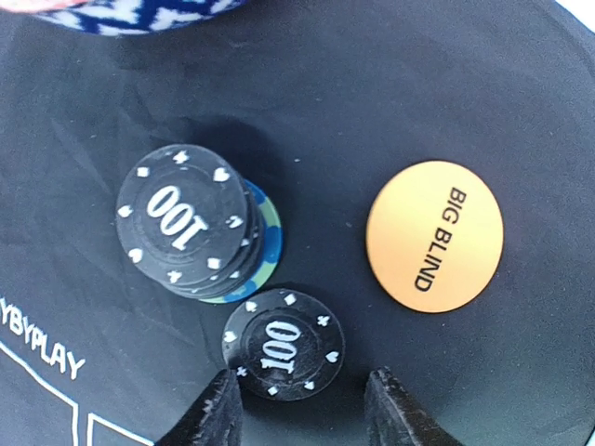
1. What's the approach-axis offset to the orange BIG BLIND button at <434, 237> from the fingertips, in mm?
19 mm
2. Vertically, in the gripper's view, how far is the orange BIG BLIND button at <434, 237> from the jaws' center line, in mm?
43 mm up
3. Checking alignment with the patterned bowl at <106, 18>: does the arm go left or right?
Left
4. Quick one: lateral offset from the jaws to the orange BIG BLIND button at <434, 237>, in mm?
41 mm right
